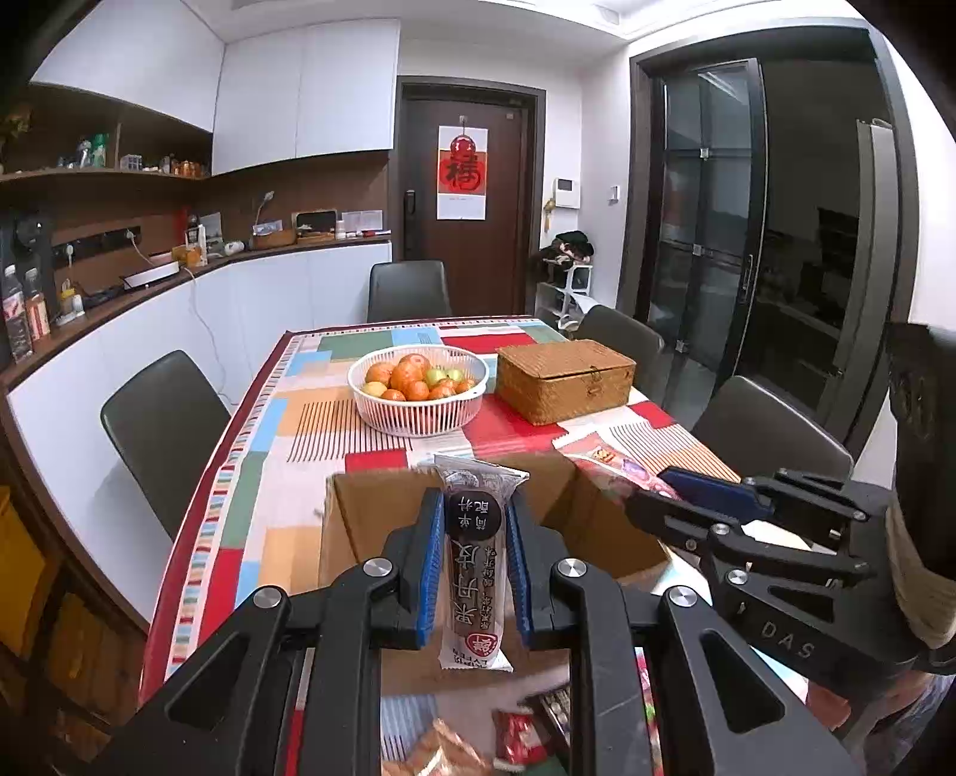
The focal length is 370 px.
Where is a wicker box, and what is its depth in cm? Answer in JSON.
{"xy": [565, 379], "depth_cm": 61.9}
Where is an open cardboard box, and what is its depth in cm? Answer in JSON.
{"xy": [383, 520], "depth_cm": 31.6}
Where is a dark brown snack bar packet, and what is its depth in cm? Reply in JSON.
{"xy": [475, 567], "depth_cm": 10.7}
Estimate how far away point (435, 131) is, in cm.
189.1
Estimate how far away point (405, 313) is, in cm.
166.1
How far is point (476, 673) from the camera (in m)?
0.233
